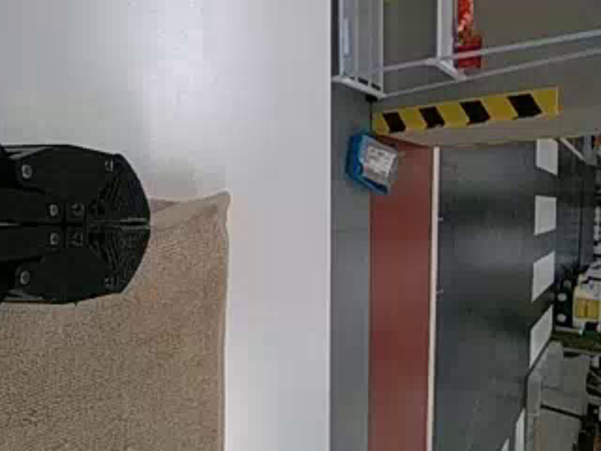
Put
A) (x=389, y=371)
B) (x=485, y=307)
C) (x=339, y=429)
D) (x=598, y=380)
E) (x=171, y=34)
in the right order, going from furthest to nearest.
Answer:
(x=598, y=380), (x=485, y=307), (x=389, y=371), (x=339, y=429), (x=171, y=34)

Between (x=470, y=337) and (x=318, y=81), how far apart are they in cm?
362.3

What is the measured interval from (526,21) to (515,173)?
3413mm

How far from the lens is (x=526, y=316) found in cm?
539.7

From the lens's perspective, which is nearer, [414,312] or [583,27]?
[583,27]

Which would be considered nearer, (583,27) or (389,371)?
(583,27)

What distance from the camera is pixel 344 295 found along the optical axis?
193.7 centimetres

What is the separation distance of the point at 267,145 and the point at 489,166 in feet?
12.87

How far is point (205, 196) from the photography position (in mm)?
286

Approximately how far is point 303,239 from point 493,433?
15.823ft

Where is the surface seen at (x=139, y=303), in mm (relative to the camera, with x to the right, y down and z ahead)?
(-97, 47, 243)

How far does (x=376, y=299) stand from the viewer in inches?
86.00

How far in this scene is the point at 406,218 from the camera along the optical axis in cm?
245.0

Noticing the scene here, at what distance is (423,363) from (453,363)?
620 mm

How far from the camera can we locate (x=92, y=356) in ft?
0.73

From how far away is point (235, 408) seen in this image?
12.51 inches

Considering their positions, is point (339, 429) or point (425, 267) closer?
point (339, 429)

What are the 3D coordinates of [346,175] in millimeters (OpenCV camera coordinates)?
(213, -233, 1913)

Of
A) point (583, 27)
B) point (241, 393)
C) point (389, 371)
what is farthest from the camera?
point (389, 371)

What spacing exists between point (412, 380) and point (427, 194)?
3.902 feet

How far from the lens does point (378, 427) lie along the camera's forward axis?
225.5 cm

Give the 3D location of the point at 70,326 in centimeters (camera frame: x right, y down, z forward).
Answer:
(-12.3, 5.4, 21.2)

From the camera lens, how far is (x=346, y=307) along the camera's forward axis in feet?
6.40
